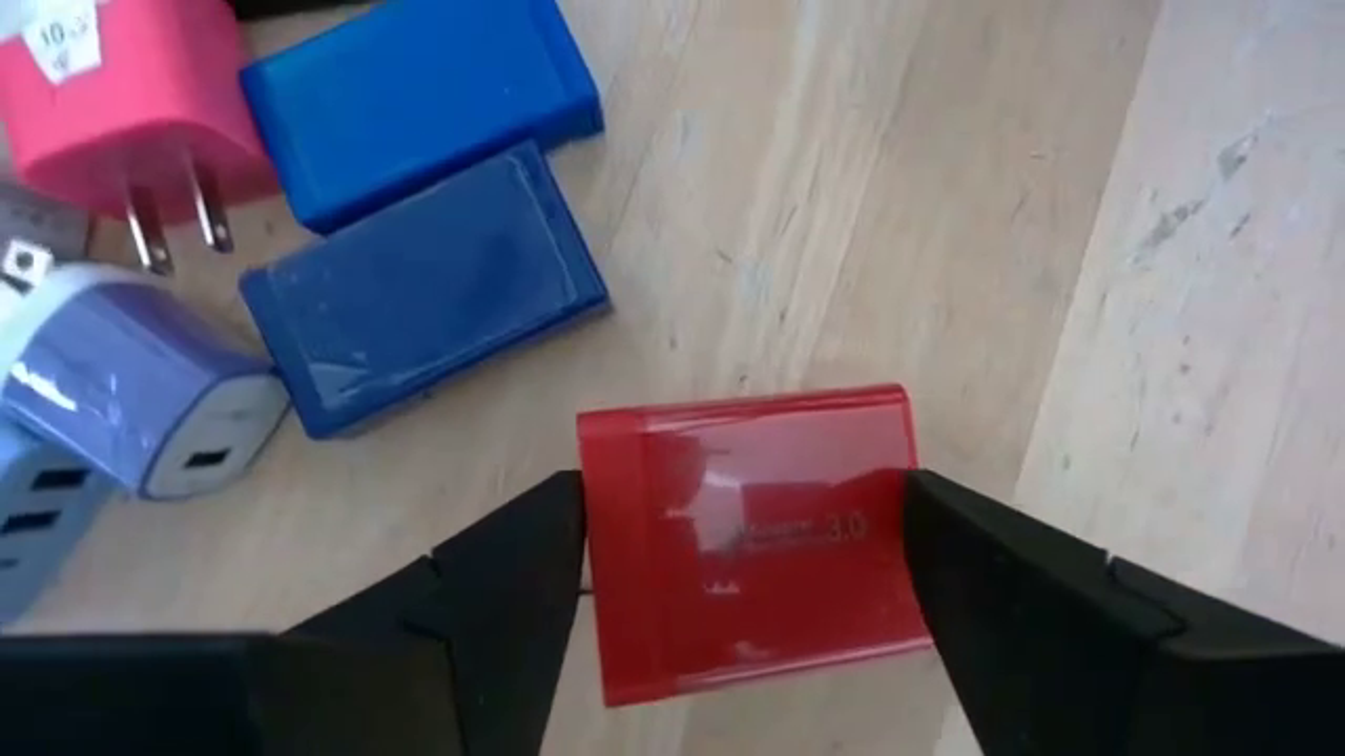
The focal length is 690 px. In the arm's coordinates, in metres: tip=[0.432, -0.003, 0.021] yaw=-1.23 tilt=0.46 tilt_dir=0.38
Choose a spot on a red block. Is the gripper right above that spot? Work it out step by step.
Red block: pixel (747, 534)
Going straight down, the gripper lands at: (741, 497)
Error right in the picture ≈ 0.000 m
Error up in the picture ≈ -0.005 m
Picture right, in the arm's axes = (cos(yaw), sin(yaw)) = (cos(-1.23), sin(-1.23)) = (0.334, -0.942)
Picture up, in the arm's axes = (-sin(yaw), cos(yaw)) = (0.942, 0.334)
Move = error right · picture right + error up · picture up = 0.000 · (0.334, -0.942) + (-0.005) · (0.942, 0.334) = (-0.005, -0.002) m
New position = tip + move = (0.432, -0.003) + (-0.005, -0.002) = (0.427, -0.005) m
Distance to move = √((-0.005)² + (-0.002)²) = 0.005 m
Lined up (within 0.02 m)? 0.005 < 0.02, so yes
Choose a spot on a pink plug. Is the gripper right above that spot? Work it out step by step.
Pink plug: pixel (116, 95)
Going straight down, the gripper lands at: (741, 497)
Error right in the picture ≈ -0.092 m
Error up in the picture ≈ 0.059 m
Picture right, in the arm's axes = (cos(yaw), sin(yaw)) = (cos(-1.23), sin(-1.23)) = (0.334, -0.942)
Picture up, in the arm's axes = (-sin(yaw), cos(yaw)) = (0.942, 0.334)
Move = error right · picture right + error up · picture up = -0.092 · (0.334, -0.942) + 0.059 · (0.942, 0.334) = (0.025, 0.106) m
New position = tip + move = (0.432, -0.003) + (0.025, 0.106) = (0.457, 0.103) m
Distance to move = √(0.025² + 0.106²) = 0.109 m
Lined up (within 0.02 m)? 0.109 ≥ 0.02, so no
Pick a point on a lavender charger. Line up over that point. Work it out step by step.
Lavender charger: pixel (127, 389)
Going straight down, the gripper lands at: (741, 497)
Error right in the picture ≈ -0.091 m
Error up in the picture ≈ 0.016 m
Picture right, in the arm's axes = (cos(yaw), sin(yaw)) = (cos(-1.23), sin(-1.23)) = (0.334, -0.942)
Picture up, in the arm's axes = (-sin(yaw), cos(yaw)) = (0.942, 0.334)
Move = error right · picture right + error up · picture up = -0.091 · (0.334, -0.942) + 0.016 · (0.942, 0.334) = (-0.015, 0.091) m
New position = tip + move = (0.432, -0.003) + (-0.015, 0.091) = (0.417, 0.088) m
Distance to move = √((-0.015)² + 0.091²) = 0.092 m
Lined up before the move (within 0.02 m)? 0.092 ≥ 0.02, so no
